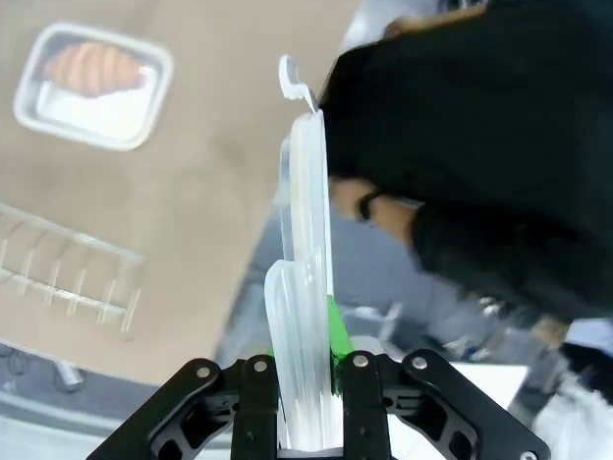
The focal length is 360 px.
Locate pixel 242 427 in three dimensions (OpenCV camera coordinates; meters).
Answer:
(-0.016, 0.049, 0.078)

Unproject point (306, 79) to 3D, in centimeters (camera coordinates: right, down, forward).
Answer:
(-0.1, -23.6, 52.8)

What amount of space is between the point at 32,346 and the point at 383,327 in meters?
1.737

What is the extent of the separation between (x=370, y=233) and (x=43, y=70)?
1560 mm

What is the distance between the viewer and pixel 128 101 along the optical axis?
0.422 metres

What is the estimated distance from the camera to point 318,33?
0.518 m

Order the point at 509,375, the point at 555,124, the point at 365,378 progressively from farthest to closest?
the point at 509,375
the point at 555,124
the point at 365,378

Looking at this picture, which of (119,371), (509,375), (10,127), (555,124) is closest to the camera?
(555,124)

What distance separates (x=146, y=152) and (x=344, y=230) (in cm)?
128.9

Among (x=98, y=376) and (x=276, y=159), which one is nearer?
(x=276, y=159)

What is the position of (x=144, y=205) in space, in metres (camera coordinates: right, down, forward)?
(-0.226, -0.035, 0.467)

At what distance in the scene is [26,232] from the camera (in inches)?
15.36

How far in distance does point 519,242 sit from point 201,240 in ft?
1.423

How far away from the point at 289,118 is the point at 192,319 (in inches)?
13.72

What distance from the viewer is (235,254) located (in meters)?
0.546

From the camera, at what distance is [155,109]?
1.448ft

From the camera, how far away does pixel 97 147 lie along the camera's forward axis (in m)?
0.419

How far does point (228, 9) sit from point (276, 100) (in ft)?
0.530

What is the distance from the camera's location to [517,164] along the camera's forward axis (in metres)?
0.376

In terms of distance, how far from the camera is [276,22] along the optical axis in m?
0.484

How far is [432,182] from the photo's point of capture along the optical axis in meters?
0.503

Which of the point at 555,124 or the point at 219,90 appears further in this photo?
the point at 219,90

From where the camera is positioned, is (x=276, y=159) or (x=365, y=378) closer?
(x=365, y=378)
